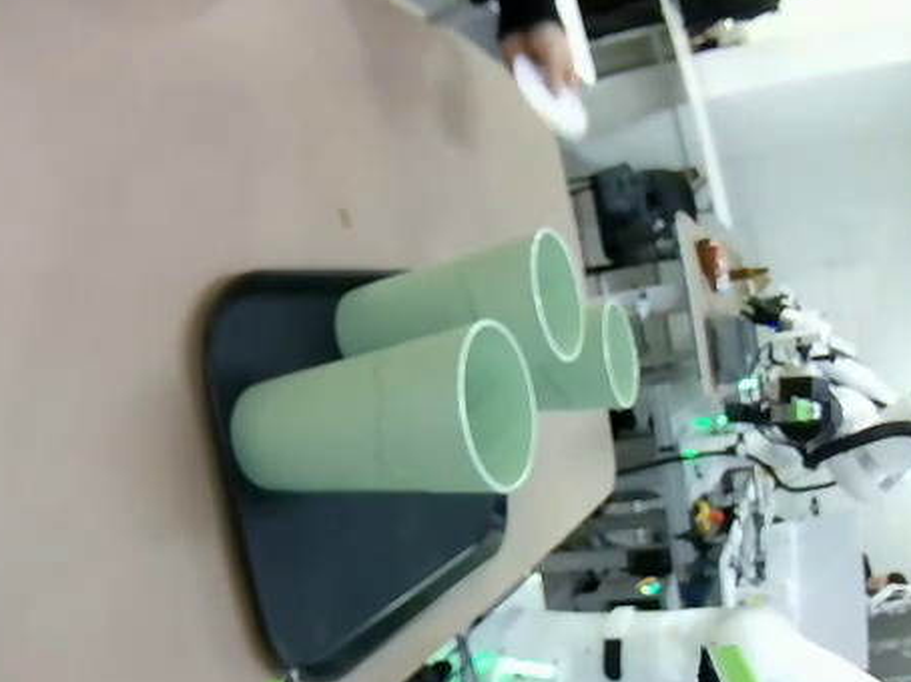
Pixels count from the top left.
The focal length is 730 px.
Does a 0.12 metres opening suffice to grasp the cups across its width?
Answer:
yep
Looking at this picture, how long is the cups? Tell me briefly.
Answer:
It comes to about 0.171 metres.
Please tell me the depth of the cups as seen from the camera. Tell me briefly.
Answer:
Somewhere near 0.344 metres.
